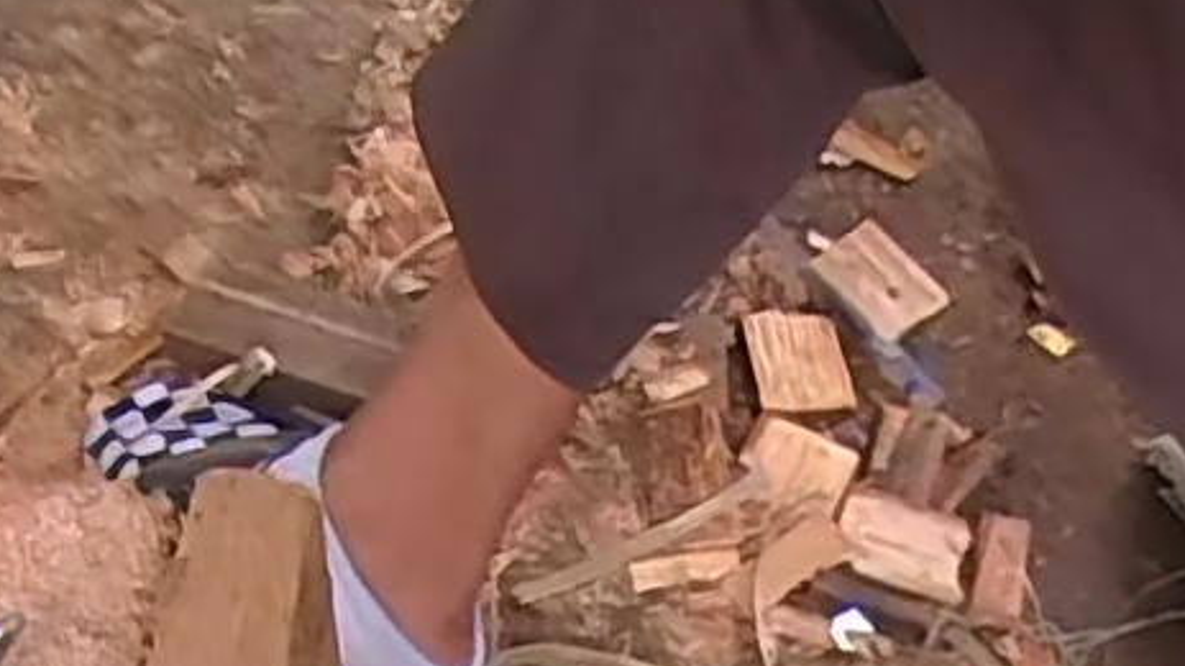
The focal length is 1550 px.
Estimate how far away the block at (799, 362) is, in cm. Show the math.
Opposite edges: (742, 318), (856, 407)
Physical span ≈ 8.2 cm
Span in pixels = sqrt((856 - 742)^2 + (407 - 318)^2) = 145 px
Distance from the camera = focal length * physical span / span in pixels = 1550 * 8.2 / 145 = 87.7 cm
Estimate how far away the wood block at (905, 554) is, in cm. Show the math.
Opposite edges: (838, 522), (963, 562)
Physical span ≈ 6.9 cm
Span in pixels = sqrt((963 - 838)^2 + (562 - 522)^2) = 131 px
Distance from the camera = focal length * physical span / span in pixels = 1550 * 6.9 / 131 = 81.6 cm
